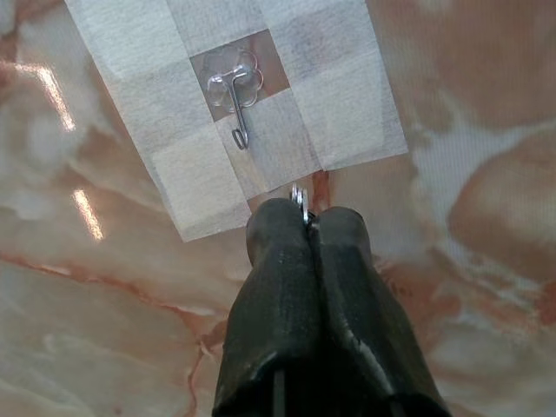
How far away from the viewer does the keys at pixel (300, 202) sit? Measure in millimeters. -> 117 millimeters
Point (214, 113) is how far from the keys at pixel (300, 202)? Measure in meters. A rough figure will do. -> 0.05 meters
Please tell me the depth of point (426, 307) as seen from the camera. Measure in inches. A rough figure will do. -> 7 inches
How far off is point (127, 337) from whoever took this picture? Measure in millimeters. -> 184 millimeters
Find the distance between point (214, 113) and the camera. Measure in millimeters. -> 138 millimeters
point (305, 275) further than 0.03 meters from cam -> yes
